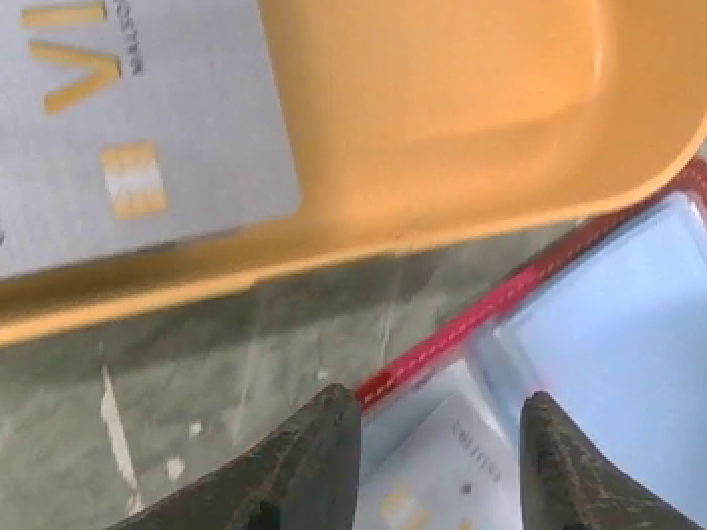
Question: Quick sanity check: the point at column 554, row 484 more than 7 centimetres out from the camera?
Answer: Yes.

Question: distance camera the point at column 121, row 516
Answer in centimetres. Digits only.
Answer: 18

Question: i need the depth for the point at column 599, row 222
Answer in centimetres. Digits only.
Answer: 21

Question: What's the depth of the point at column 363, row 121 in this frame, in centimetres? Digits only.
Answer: 19

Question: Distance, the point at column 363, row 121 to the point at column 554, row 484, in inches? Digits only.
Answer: 4

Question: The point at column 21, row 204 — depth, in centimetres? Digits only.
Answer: 14

